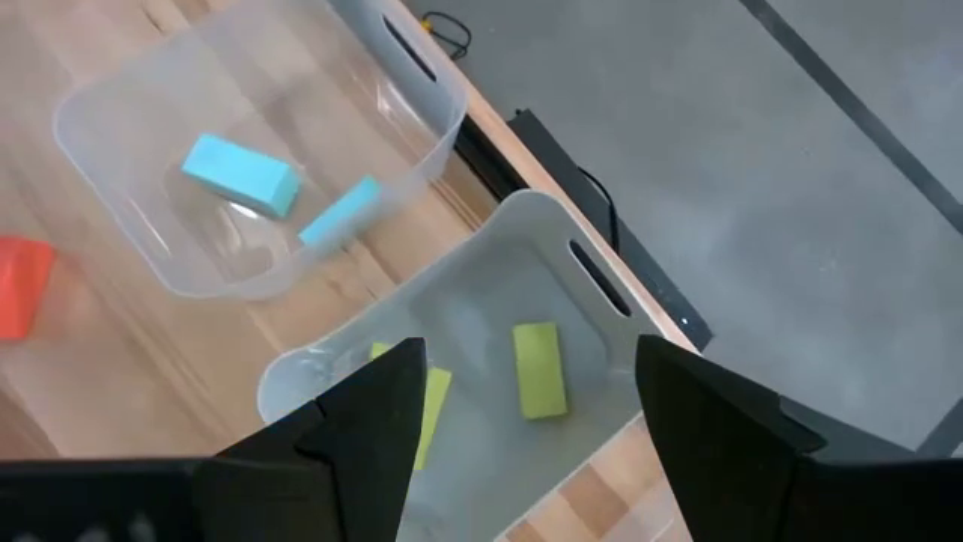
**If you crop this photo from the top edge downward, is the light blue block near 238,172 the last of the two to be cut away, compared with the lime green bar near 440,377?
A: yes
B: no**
B

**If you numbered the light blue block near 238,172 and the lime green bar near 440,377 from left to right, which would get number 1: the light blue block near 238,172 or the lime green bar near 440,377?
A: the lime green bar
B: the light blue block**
B

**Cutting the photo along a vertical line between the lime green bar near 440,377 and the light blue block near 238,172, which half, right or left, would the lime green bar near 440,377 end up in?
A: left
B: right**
B

